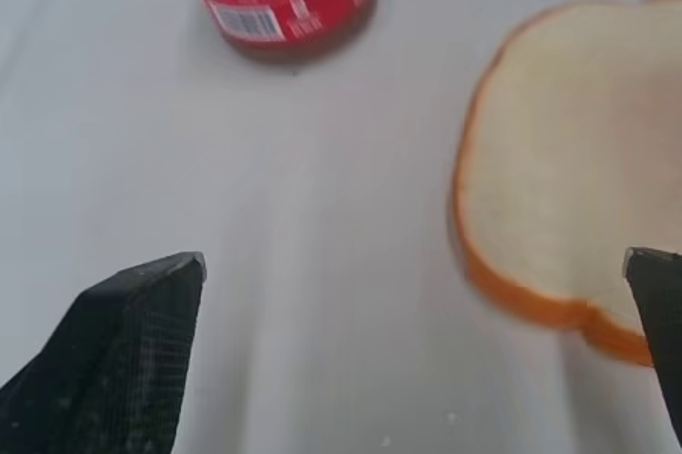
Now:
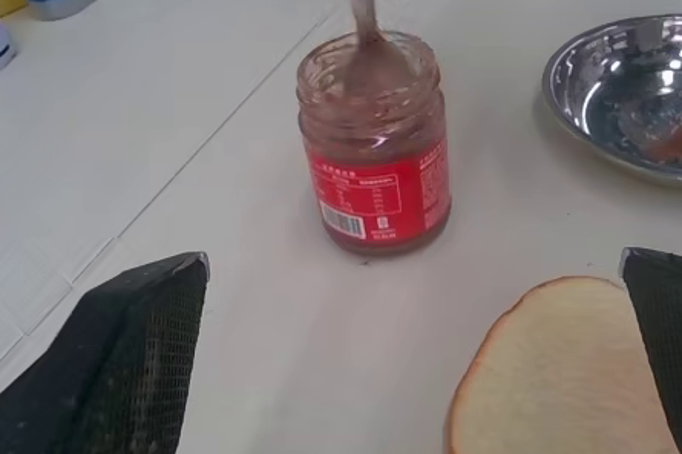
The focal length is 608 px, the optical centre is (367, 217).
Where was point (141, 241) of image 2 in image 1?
[3, 130]
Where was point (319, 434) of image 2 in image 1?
[297, 284]
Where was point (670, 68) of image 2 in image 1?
out of view
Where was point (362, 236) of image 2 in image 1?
[279, 37]
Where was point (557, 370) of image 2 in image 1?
[568, 121]
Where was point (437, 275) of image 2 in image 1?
[384, 61]
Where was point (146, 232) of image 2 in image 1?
[6, 118]
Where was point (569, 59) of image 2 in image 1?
out of view
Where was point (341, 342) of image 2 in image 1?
[290, 172]
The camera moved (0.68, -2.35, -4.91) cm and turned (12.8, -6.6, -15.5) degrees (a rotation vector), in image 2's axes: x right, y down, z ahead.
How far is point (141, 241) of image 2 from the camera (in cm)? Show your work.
Match in image 1: (3, 130)
Lens distortion: small
Without the rotation = (3, 130) rotated by (-12.8, 6.6, 15.5) degrees = (114, 188)
Shift in y = 188 - 241 = -53 px
Pixels from centre = 188 - 217 = -29 px
Depth = (focal length · move down - pixels from centre · move ahead) / shift = (608 · (-2.35) - (-29) · (-4.91)) / (-53) = (-1428.8 - 142.39) / (-53) = -1571.19 / (-53) = 29.6 cm
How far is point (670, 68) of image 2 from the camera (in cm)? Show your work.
Match in image 1: out of view, so can't triangulate
Depth ≈ 31.2 cm
